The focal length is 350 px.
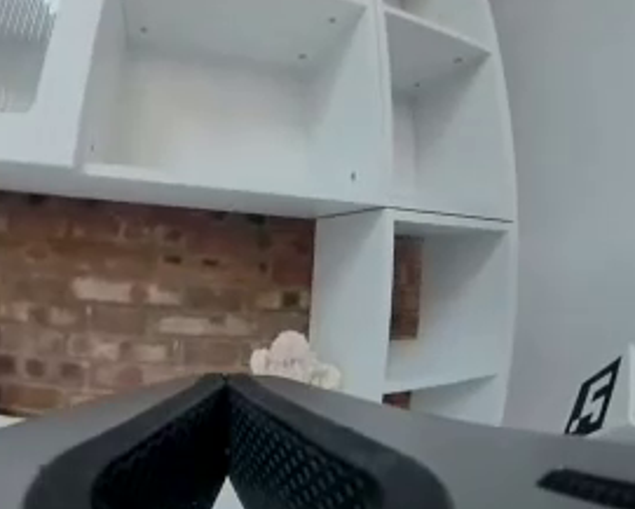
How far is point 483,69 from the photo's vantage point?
647mm

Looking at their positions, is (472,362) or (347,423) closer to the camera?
(347,423)

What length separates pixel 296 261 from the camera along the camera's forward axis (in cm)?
77.9

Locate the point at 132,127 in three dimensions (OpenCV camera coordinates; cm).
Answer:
(-33.4, -23.1, 55.7)

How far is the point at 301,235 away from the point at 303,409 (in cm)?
69.2

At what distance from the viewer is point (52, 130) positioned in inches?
11.58

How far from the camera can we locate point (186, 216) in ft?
2.194

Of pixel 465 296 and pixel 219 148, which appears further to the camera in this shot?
pixel 465 296

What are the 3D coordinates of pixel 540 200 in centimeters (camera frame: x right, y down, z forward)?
(55.3, -11.6, 84.1)

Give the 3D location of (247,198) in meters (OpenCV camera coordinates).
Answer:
(-0.096, -0.078, 0.481)

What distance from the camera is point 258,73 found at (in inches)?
26.13

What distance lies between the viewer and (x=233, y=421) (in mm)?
110

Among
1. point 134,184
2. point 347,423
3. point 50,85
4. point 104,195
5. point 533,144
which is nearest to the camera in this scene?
point 347,423

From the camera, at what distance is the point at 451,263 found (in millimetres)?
743

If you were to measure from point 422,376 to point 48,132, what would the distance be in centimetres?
61.5

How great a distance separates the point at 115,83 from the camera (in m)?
0.479

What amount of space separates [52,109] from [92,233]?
0.352 m

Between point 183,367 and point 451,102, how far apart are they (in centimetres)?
79.1

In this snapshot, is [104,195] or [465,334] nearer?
[104,195]

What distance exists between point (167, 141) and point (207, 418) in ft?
1.974

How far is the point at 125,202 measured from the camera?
2.012 ft

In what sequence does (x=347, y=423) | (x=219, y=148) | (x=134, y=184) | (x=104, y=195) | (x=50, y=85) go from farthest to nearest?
(x=219, y=148), (x=104, y=195), (x=134, y=184), (x=50, y=85), (x=347, y=423)

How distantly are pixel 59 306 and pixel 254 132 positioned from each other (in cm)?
52.0
